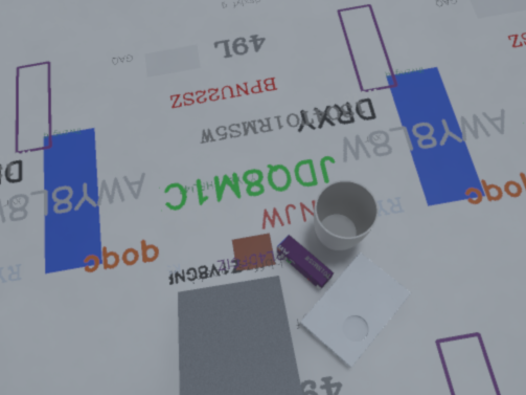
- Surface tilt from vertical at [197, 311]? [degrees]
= 70
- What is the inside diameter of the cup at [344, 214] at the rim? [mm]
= 47
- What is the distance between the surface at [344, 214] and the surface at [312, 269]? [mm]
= 64
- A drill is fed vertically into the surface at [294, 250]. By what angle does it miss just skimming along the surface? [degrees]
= 89
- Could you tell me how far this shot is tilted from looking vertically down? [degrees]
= 23
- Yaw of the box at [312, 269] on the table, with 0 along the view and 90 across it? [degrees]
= 43
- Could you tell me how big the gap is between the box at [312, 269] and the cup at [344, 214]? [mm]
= 13
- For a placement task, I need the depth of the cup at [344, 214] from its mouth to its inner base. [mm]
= 56
